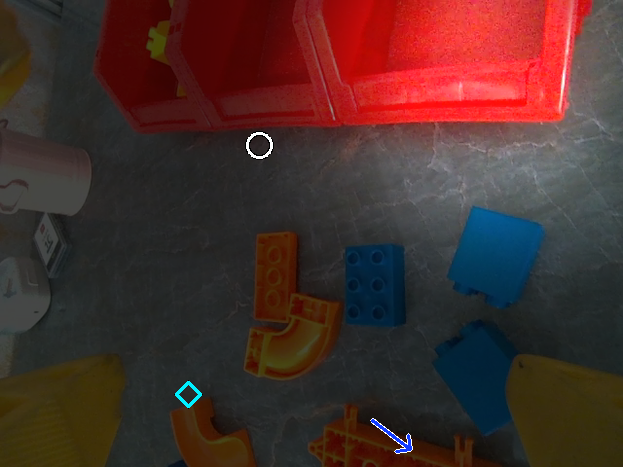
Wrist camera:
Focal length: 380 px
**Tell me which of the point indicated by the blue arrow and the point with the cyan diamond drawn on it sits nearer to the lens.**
The point indicated by the blue arrow is closer.

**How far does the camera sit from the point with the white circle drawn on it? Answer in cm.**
About 32.1 centimetres.

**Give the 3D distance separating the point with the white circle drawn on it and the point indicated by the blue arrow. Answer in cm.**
Estimated: 24.4 centimetres.

